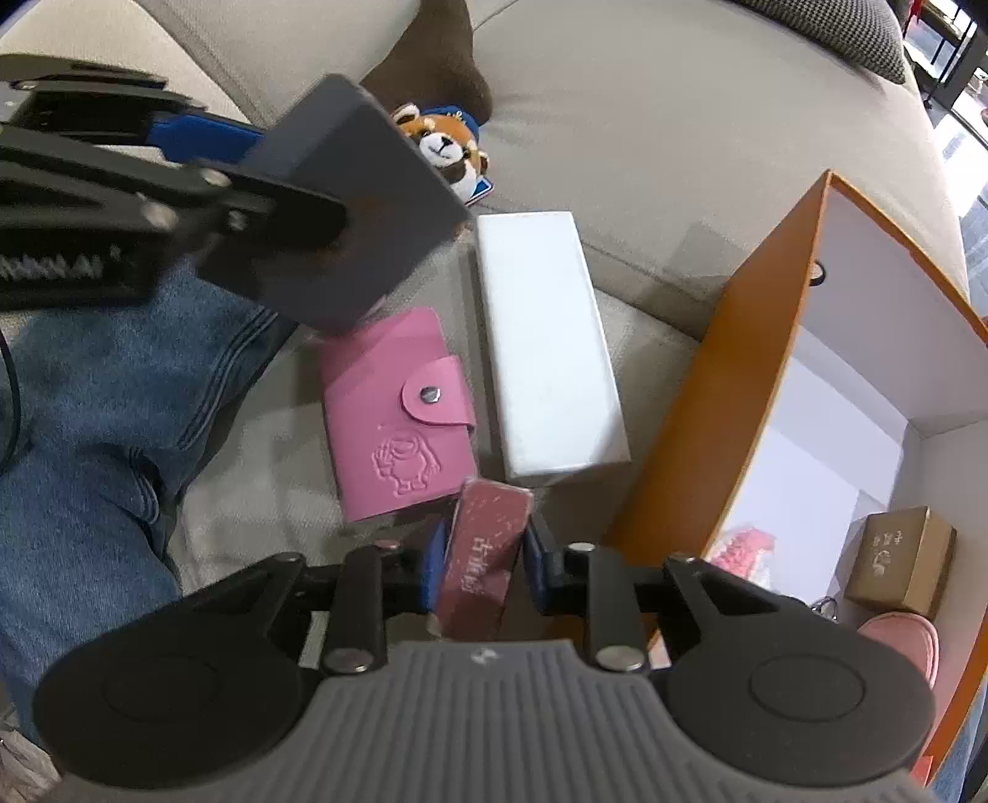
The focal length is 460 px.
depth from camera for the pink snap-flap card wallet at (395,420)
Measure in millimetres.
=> Approx. 233 millimetres.
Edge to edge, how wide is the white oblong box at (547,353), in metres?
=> Approx. 0.060 metres.
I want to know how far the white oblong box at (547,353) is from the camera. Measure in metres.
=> Approx. 0.224 metres.
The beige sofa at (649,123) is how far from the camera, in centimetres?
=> Approx. 29.2 centimetres.
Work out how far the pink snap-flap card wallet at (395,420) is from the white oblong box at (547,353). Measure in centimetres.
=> Approx. 8.4 centimetres.
